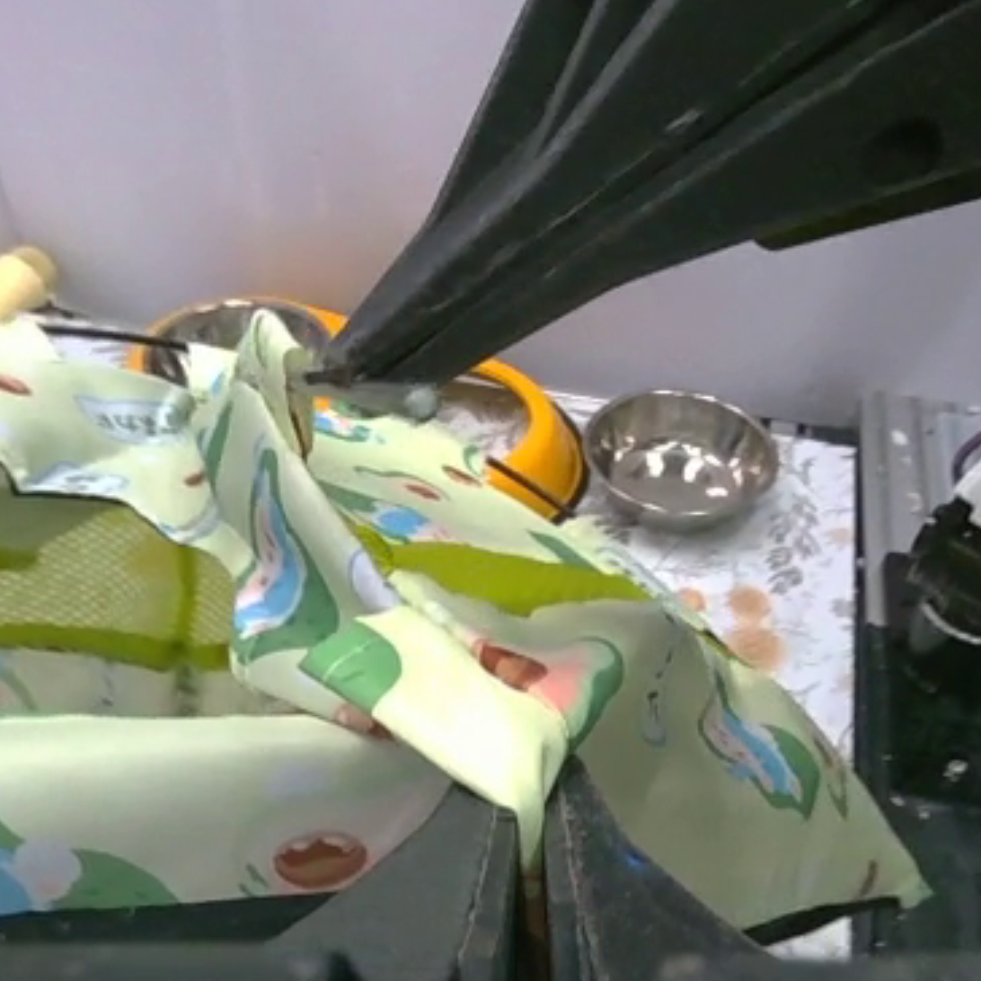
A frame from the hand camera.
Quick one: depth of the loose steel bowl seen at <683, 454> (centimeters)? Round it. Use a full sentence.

Relative to the camera, the loose steel bowl seen at <683, 454> sits at a depth of 80 centimeters.

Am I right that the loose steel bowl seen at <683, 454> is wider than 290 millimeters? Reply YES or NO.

NO.

